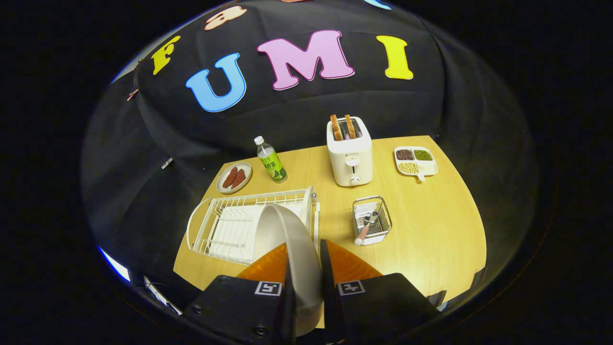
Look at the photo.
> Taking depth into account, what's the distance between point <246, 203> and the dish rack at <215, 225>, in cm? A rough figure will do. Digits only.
16
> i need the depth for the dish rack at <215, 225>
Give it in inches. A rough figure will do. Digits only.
19
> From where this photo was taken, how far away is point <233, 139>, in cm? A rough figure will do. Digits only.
72
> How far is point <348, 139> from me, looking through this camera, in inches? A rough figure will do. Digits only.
16
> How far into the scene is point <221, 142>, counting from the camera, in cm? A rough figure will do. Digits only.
72
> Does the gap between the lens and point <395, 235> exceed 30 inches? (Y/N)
N
